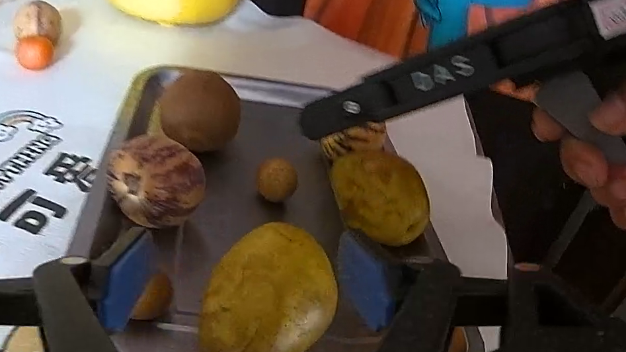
Suppose the small orange @ 34,52 stays put and the tan fruit @ 382,198 gets nudged away from it. Seen from the camera, does the tan fruit @ 382,198 slide left or right?
Right
If the tan fruit @ 382,198 were packed so it is in the same image column as the brown fruit @ 155,178, would that mean pushing it left?
Yes
Someone named the side of the small orange @ 34,52 that the brown fruit @ 155,178 is on and got it right. Which side did they name, left or right?
Right
